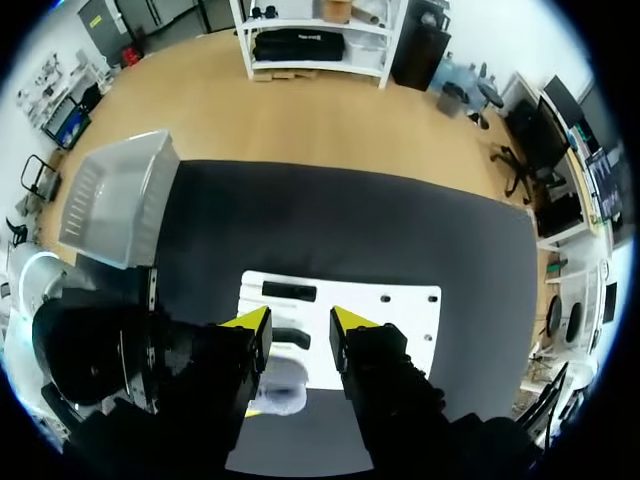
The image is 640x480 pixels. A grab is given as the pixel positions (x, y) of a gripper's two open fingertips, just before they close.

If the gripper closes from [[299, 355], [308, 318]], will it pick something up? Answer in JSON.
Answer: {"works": true}

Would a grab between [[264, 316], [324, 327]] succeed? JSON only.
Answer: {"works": false, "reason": "slips"}

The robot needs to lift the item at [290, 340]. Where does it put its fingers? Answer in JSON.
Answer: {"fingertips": [[291, 349], [294, 320]]}

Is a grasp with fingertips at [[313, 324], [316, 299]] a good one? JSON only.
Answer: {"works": false, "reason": "finger_hits_object"}

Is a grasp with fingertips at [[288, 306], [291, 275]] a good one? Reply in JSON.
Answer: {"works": true}

